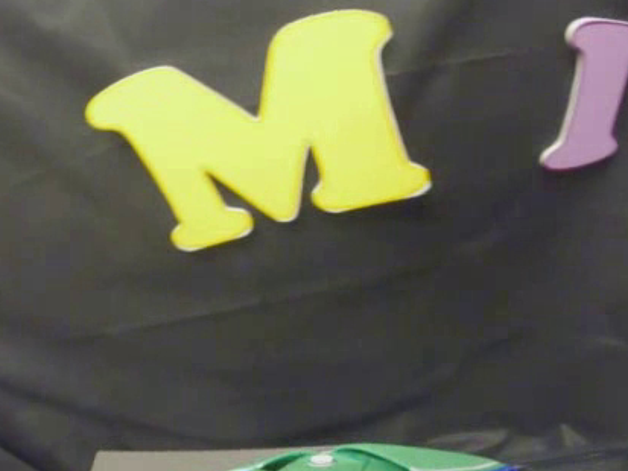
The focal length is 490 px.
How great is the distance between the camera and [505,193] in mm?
662

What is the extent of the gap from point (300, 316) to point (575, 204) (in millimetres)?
502

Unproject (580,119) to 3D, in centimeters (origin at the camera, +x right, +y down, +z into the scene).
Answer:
(35.0, -20.5, 57.7)

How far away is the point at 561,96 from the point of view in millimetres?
555

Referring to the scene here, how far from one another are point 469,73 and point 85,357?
0.849m

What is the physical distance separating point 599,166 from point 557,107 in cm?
14.4

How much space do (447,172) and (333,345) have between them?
1.454ft

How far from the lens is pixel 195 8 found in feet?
1.499

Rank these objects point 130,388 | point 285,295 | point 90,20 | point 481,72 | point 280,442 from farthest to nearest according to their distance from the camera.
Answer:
point 280,442, point 130,388, point 285,295, point 481,72, point 90,20

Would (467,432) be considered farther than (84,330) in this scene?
Yes

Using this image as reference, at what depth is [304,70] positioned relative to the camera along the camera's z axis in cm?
50.3

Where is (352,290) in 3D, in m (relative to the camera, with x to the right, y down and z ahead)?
(0.061, 0.101, 0.785)

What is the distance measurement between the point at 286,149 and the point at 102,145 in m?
0.222

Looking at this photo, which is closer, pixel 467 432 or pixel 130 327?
pixel 130 327

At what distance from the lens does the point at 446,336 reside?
2.932 ft

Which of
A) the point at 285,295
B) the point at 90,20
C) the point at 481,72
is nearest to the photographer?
the point at 90,20

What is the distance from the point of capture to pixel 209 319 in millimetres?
811

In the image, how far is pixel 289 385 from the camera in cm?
97.2

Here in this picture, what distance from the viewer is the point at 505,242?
728 mm

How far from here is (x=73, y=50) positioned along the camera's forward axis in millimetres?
468

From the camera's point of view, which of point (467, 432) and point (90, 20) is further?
point (467, 432)

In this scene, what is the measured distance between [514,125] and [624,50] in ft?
0.703

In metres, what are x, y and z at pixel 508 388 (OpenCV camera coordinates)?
(0.470, 0.393, 1.049)
